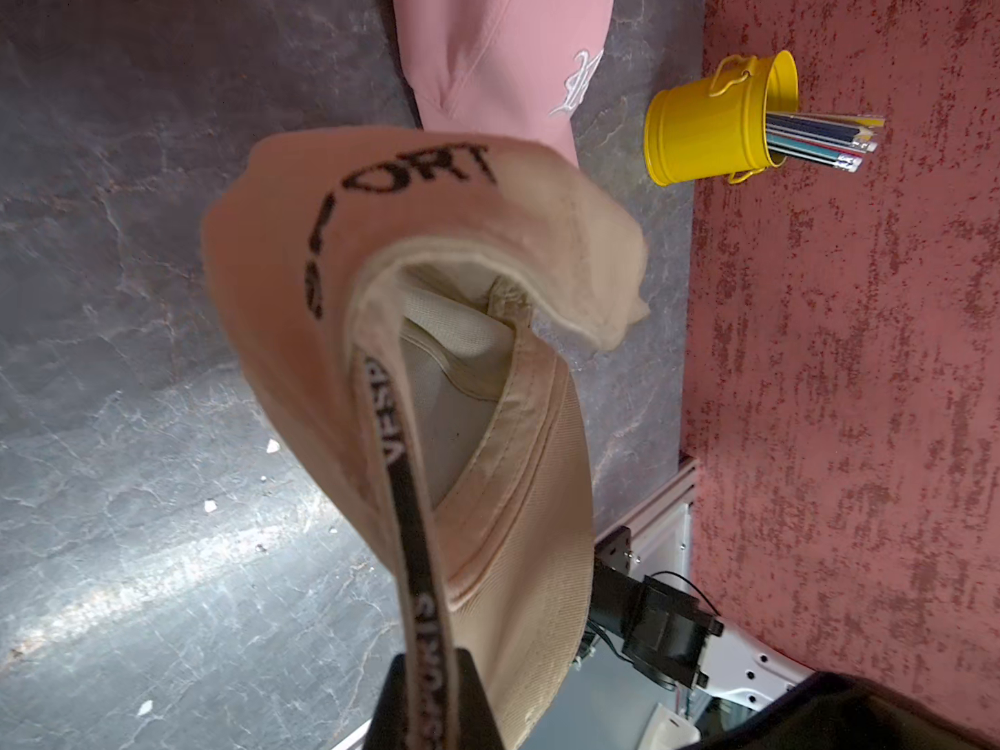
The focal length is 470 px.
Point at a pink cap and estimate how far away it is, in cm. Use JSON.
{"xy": [498, 61], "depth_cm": 28.6}
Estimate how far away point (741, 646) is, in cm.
42.9
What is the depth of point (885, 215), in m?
0.515
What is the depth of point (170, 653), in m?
0.278
